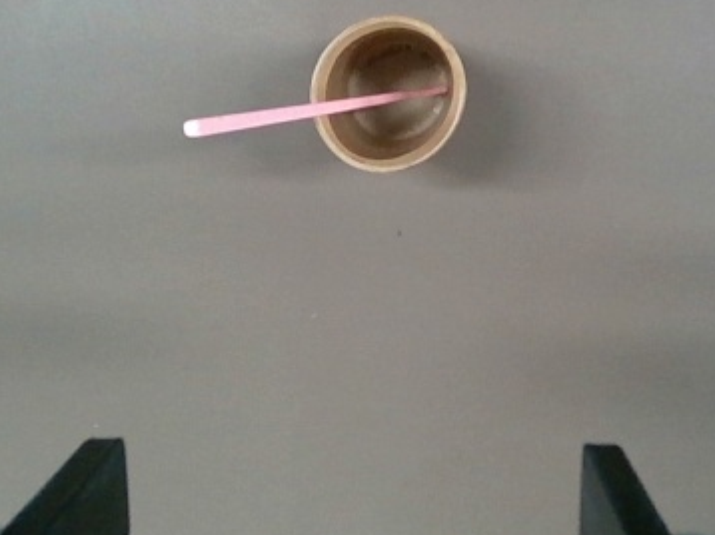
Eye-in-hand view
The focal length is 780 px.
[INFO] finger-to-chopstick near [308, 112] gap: 10.1 in
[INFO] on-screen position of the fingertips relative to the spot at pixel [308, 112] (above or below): below
